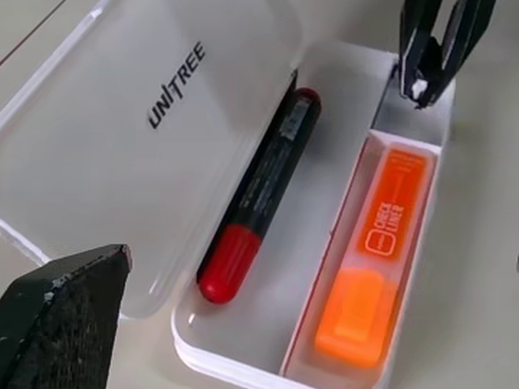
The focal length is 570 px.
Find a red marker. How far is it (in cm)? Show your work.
Pixel: (250, 213)
Edge pixels: (240, 186), (278, 204)
Size in pixels = √((278 - 240)² + (204 - 186)²) = 42 px
Real size ≈ 1.9 cm
Depth = focal length · real size / size in pixels = 570 · 1.9 / 42 = 25.8 cm
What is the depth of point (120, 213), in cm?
21.4
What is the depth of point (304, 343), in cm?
22.4
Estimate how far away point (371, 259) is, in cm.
23.9
